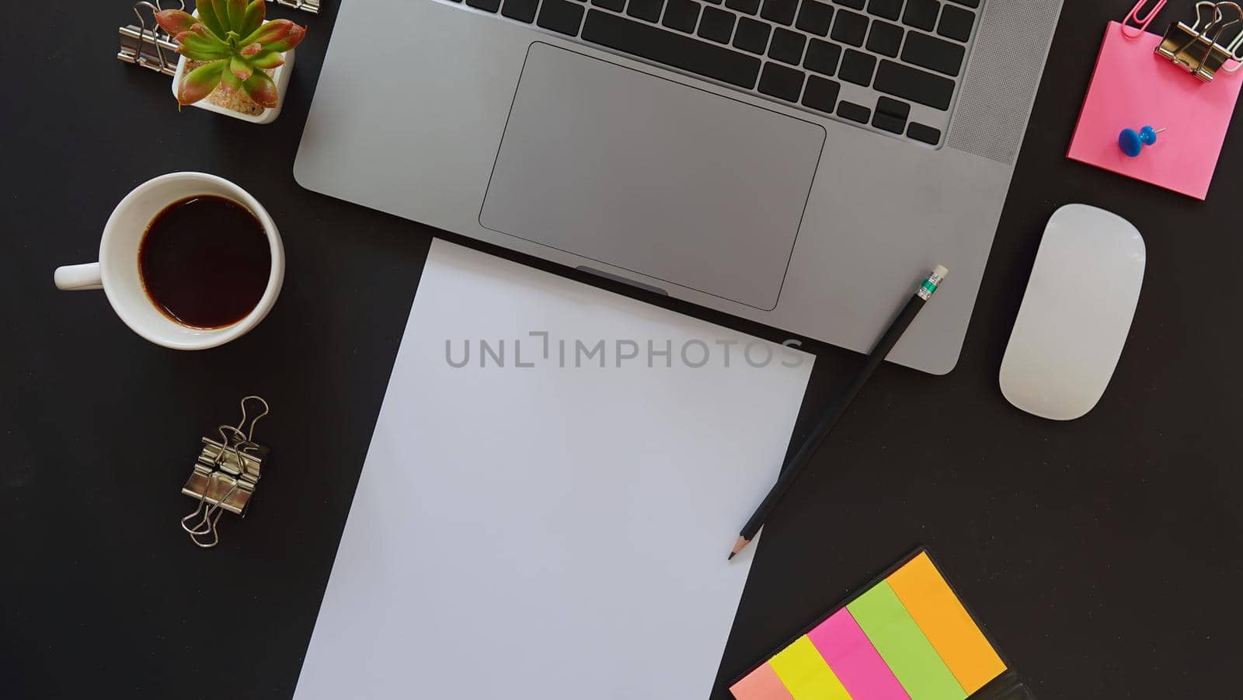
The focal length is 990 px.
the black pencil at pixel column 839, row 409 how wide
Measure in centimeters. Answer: 0.6 cm.
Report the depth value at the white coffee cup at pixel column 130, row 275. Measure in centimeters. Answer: 48.2 cm.
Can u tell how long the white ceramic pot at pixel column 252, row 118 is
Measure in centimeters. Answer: 6.0 cm.
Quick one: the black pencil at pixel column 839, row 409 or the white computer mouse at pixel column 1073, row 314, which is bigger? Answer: The black pencil.
